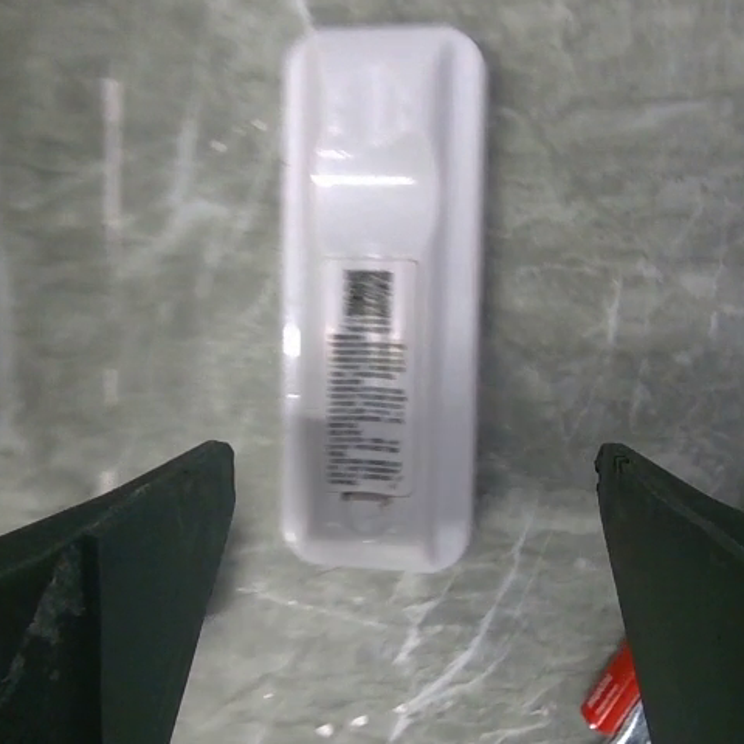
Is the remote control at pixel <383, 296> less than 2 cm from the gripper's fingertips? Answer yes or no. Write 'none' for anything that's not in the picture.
No.
